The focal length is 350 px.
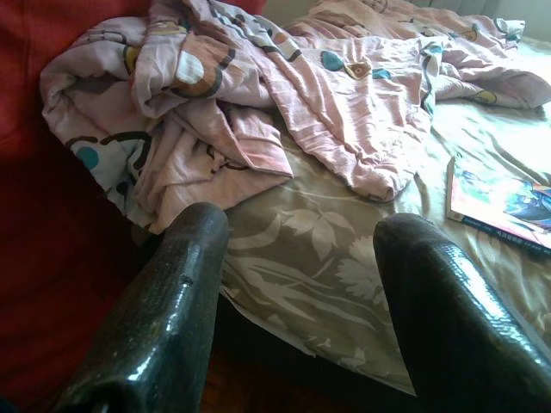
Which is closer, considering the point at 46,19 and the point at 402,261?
the point at 402,261

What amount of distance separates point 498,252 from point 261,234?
290 millimetres

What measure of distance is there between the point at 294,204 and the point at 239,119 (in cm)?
13.3

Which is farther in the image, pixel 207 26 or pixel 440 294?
pixel 207 26

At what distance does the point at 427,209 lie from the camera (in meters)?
0.454

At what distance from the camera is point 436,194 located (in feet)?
1.565

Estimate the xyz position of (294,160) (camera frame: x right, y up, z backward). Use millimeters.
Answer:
(23, 61, -466)

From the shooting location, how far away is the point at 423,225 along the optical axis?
3.31 inches

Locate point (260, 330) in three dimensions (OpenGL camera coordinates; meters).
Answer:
(-0.025, -0.198, -0.558)

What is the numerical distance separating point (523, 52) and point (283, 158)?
4.110 feet

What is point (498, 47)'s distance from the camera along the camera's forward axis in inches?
43.31

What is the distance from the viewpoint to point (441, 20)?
1.239m

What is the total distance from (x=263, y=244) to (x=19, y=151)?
0.310m

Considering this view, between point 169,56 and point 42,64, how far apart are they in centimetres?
16.3

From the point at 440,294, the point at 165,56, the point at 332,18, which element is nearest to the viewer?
the point at 440,294

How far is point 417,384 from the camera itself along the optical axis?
76 mm

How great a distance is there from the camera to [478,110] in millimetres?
733

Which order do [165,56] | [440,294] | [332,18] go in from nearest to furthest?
1. [440,294]
2. [165,56]
3. [332,18]

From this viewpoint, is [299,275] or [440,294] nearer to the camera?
[440,294]

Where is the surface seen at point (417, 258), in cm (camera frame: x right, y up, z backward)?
(3.0, -1.1, -7.5)

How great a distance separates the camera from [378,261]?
0.101 metres

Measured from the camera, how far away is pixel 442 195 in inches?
18.77

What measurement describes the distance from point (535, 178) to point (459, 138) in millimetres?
135
